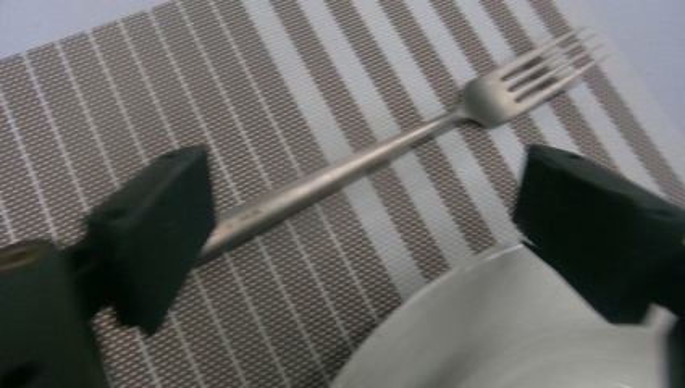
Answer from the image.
The vector from the fork at x=356, y=165 to the striped placemat at x=162, y=97 has a length of 8.0 cm.
distance from point x=136, y=199 to point x=467, y=277 is roughly 8.3 cm
The front-to-back separation from point x=136, y=199 back to point x=566, y=301 is 4.4 cm.
The estimated distance from point x=637, y=298 to point x=566, y=301 is 4.9 cm.
From where the picture was taken, the fork at x=356, y=165 is about 13.7 cm away.
The depth of the striped placemat at x=162, y=97 is 13.7 cm.
Of point x=634, y=338 and point x=467, y=277, the more distant from the viewpoint is point x=634, y=338.
